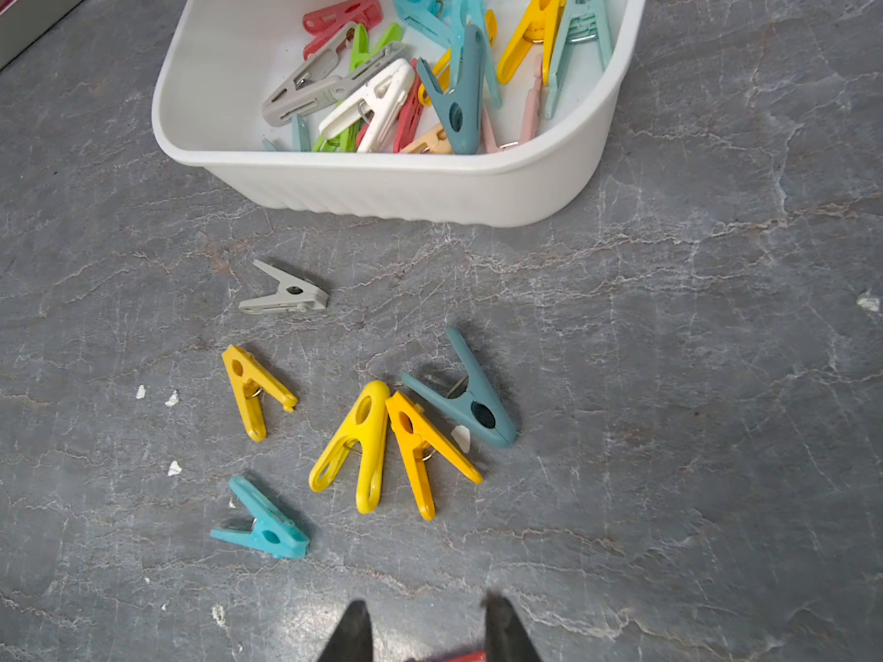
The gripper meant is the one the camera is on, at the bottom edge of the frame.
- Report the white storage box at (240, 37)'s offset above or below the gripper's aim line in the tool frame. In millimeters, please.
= up 139
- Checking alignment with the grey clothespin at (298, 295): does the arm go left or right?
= left
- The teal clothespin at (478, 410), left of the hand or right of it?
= right
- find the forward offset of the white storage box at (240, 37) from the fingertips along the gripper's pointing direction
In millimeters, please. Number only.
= 270
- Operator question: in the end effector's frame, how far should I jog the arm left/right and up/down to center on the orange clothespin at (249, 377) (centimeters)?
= left 9.6, then down 2.4
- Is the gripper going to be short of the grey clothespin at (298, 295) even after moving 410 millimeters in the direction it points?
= no
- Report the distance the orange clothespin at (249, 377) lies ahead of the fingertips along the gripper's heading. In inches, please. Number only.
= 6.3
